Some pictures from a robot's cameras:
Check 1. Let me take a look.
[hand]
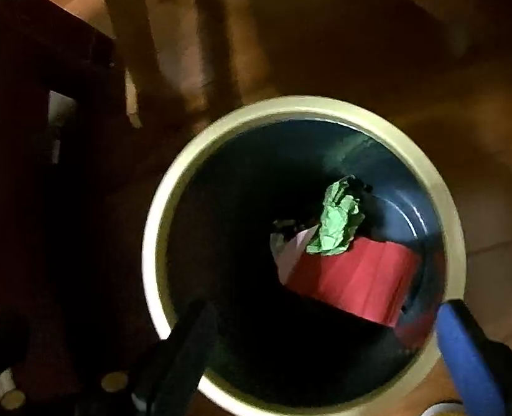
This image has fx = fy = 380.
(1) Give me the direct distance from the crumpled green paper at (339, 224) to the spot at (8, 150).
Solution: 48.4 cm.
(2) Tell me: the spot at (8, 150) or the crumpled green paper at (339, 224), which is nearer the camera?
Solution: The crumpled green paper at (339, 224).
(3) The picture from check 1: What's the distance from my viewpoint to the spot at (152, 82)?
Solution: 44.2 cm.
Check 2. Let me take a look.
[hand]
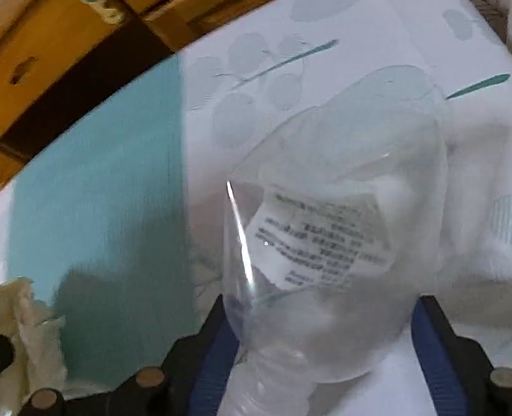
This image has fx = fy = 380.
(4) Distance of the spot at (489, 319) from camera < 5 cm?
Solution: Nope.
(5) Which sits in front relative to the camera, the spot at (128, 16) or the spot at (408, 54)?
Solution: The spot at (408, 54).
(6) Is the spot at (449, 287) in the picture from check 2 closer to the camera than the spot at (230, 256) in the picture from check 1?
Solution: Yep.
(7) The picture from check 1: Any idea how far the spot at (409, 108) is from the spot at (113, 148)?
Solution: 52.2 cm.
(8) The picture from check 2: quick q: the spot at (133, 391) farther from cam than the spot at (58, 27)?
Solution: Nope.
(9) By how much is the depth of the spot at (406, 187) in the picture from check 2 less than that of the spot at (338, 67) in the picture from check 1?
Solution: 40.7 cm.
